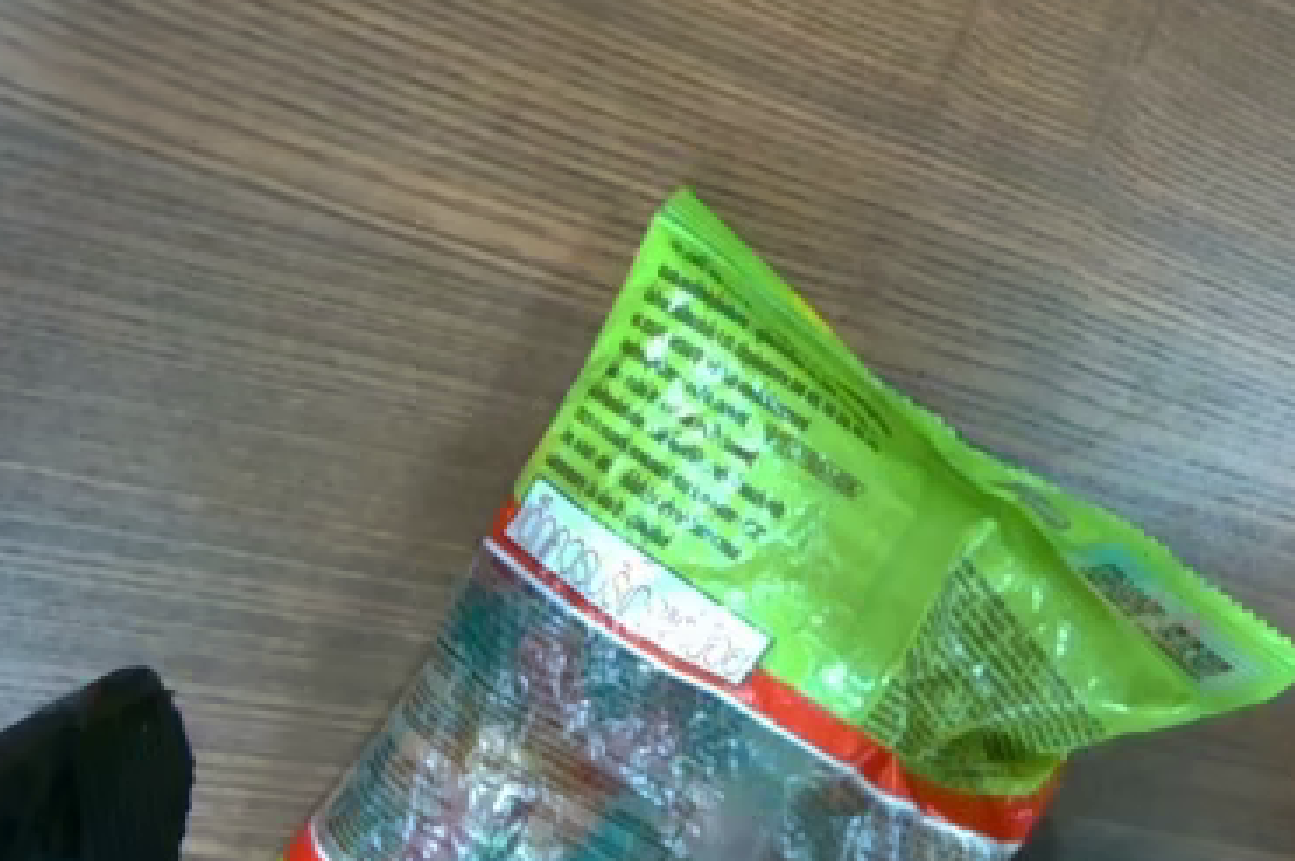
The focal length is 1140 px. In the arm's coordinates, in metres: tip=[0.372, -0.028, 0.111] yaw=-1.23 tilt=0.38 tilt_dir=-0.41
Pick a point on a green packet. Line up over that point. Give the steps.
Green packet: at (803, 624)
Spot straight below the gripper: (584, 414)
Offset right in the image ≈ 0.033 m
Offset up in the image ≈ -0.033 m
Image right, in the arm's axes = (cos(yaw), sin(yaw)) = (cos(-1.23), sin(-1.23)) = (0.334, -0.942)
Image up, in the arm's axes = (-sin(yaw), cos(yaw)) = (0.942, 0.334)
Move = offset right · image right + offset up · image up = 0.033 · (0.334, -0.942) + (-0.033) · (0.942, 0.334) = (-0.020, -0.042) m
Goal = tip + move = (0.372, -0.028) + (-0.020, -0.042) = (0.352, -0.070) m
Length of the move = √((-0.020)² + (-0.042)²) = 0.047 m
Lined up before moving (within 0.02 m)? 0.047 ≥ 0.02, so no
